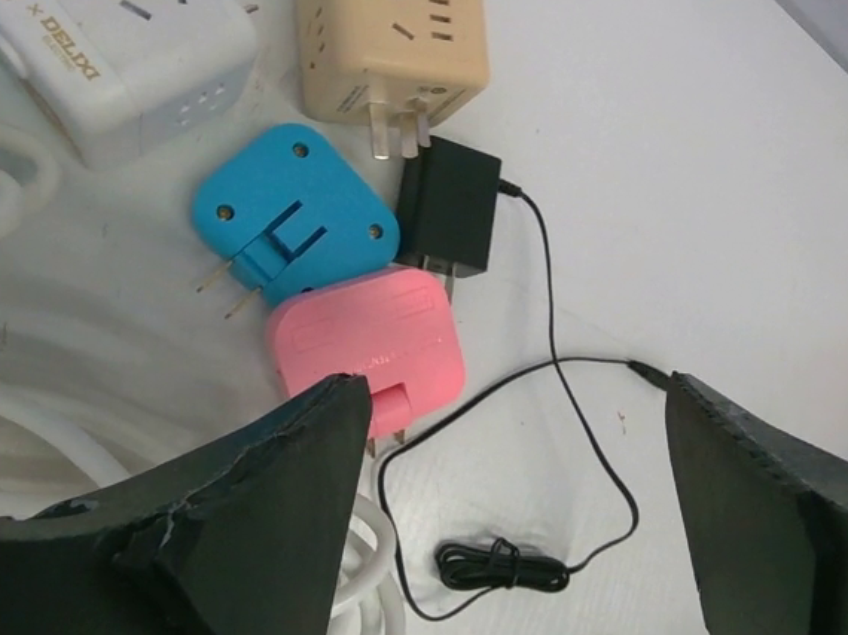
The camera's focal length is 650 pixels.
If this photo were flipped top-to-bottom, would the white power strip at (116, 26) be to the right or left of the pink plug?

left

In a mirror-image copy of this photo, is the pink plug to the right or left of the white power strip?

left

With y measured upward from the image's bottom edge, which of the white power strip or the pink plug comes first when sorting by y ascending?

the pink plug

